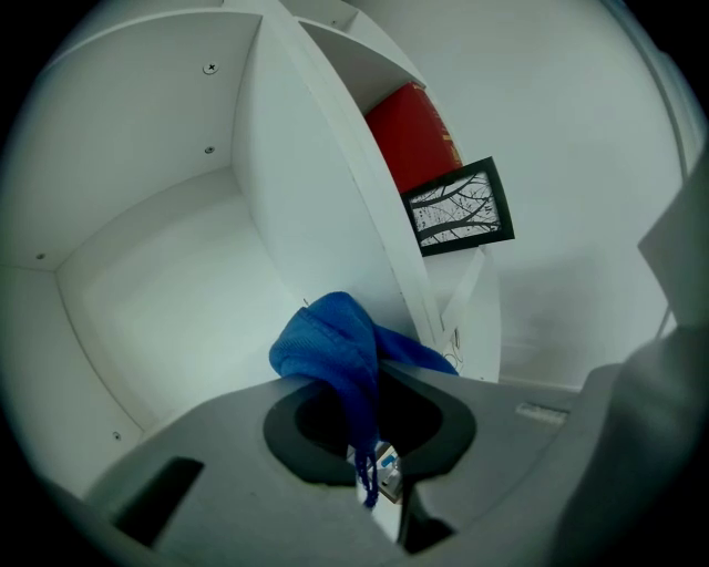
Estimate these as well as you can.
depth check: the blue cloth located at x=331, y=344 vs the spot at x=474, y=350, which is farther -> the spot at x=474, y=350
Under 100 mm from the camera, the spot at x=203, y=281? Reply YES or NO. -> NO
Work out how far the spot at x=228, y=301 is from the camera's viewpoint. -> 228 mm
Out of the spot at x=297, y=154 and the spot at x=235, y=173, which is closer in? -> the spot at x=297, y=154
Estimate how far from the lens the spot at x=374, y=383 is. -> 89 mm
